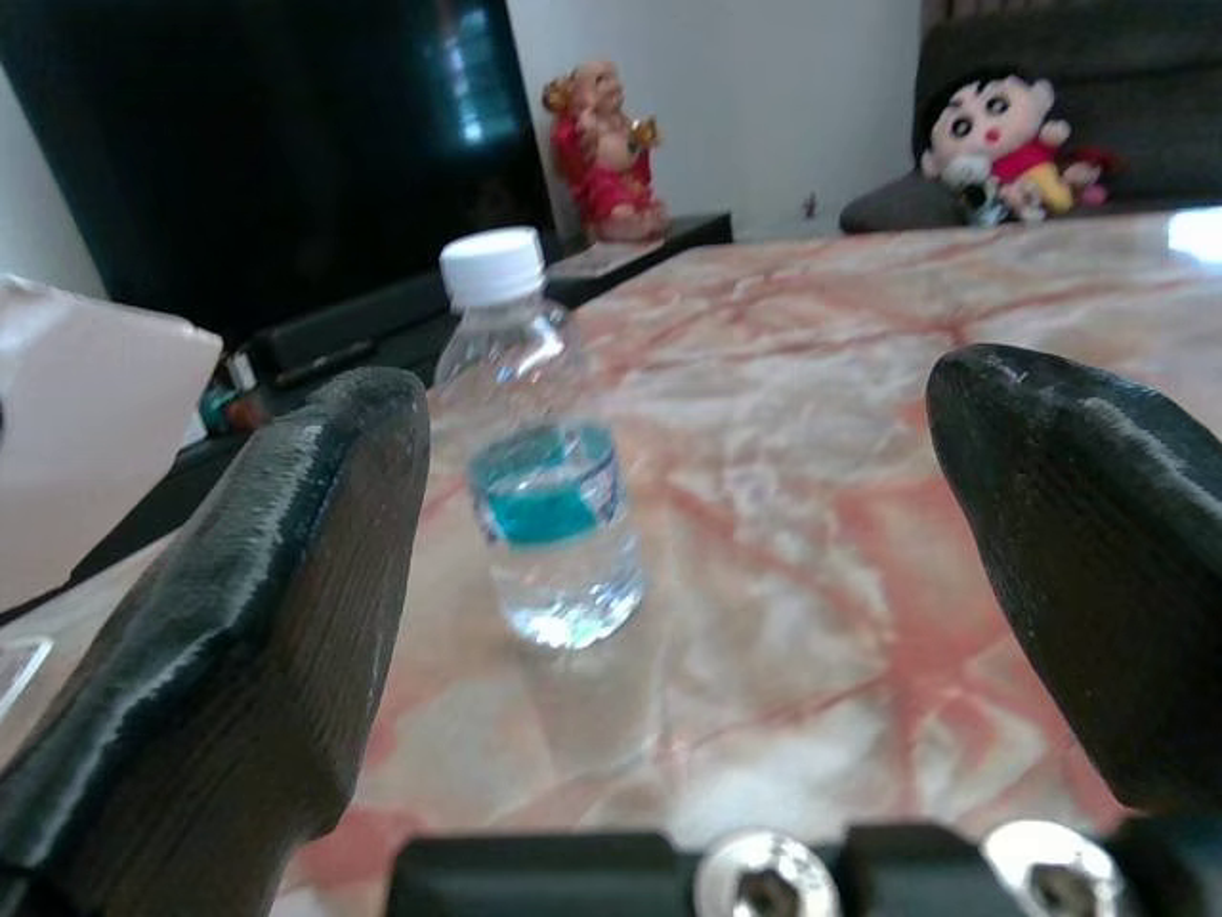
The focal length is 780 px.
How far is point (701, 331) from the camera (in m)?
0.581
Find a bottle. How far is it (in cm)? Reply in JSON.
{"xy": [516, 400], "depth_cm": 23.8}
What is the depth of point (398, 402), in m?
0.086
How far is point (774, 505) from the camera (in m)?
0.333
